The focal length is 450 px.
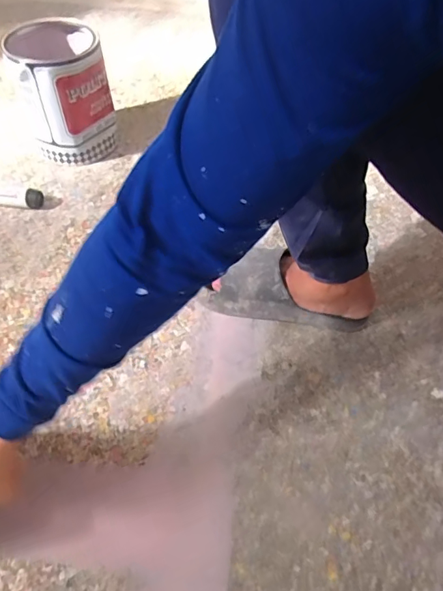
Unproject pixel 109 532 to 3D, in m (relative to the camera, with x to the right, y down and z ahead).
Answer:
(-0.126, 0.266, 0.503)

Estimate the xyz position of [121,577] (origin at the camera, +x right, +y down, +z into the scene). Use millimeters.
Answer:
(-108, 304, 480)

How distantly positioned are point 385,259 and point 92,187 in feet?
1.82

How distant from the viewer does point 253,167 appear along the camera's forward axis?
25.7 centimetres

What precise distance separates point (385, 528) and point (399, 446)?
10.4 centimetres

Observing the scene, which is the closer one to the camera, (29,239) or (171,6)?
(29,239)

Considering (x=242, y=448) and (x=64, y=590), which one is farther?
(x=242, y=448)

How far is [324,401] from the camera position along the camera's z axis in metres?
0.61

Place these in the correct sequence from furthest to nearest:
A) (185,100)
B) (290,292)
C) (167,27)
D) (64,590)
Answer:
(167,27) > (290,292) > (64,590) > (185,100)

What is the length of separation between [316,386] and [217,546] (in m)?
0.24

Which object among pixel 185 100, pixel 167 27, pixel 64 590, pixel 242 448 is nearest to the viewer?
pixel 185 100

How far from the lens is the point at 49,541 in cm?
49.2

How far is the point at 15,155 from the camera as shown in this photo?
2.975 ft

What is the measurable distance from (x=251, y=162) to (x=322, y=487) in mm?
436

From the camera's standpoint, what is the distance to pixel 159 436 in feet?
1.89

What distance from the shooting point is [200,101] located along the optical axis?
263mm

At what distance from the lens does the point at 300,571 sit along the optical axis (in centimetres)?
49.1

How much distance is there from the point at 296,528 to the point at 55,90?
0.76m

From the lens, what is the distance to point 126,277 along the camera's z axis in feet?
1.07

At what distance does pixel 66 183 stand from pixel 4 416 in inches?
23.99

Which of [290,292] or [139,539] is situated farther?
[290,292]

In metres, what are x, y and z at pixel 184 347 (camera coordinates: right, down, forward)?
(-0.053, 0.076, 0.651)

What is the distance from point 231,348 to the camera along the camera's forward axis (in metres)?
0.66
